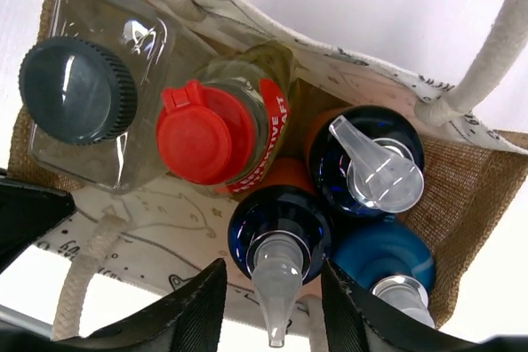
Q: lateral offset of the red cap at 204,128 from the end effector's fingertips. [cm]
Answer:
1.7 cm left
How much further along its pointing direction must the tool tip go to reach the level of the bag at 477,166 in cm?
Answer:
4.4 cm
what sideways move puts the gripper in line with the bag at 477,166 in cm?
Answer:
9.8 cm right
